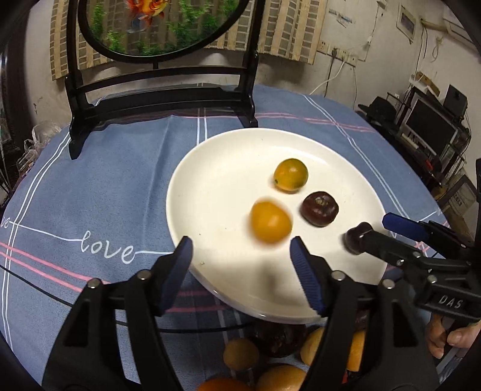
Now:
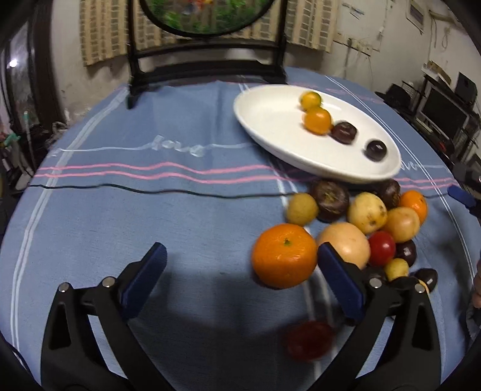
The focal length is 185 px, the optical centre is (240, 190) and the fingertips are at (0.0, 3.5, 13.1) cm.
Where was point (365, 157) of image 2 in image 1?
[343, 249]
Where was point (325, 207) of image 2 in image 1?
[270, 353]
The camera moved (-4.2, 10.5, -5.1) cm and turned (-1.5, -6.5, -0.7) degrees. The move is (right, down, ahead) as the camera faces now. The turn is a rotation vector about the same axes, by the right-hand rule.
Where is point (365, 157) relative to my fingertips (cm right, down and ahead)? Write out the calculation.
In image 1: (343, 249)
Lens distortion: too large to triangulate
Estimated depth ~ 21.7 cm
Right of the camera ~ 17.8 cm
Down from the camera ~ -4.7 cm
From the fingertips = (right, down, depth) - fingertips = (17.8, -4.7, 21.7) - (0.0, 3.5, 13.1) = (17.8, -8.2, 8.6) cm
If I closed now, would that point be between the fingertips? no
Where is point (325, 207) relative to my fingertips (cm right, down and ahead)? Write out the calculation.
In image 1: (270, 353)
Lens distortion: too large to triangulate
Estimated depth ~ 14.8 cm
Right of the camera ~ 7.4 cm
Down from the camera ~ 1.5 cm
From the fingertips = (right, down, depth) - fingertips = (7.4, 1.5, 14.8) - (0.0, 3.5, 13.1) = (7.4, -2.0, 1.7) cm
If I closed now, would that point be between the fingertips? no
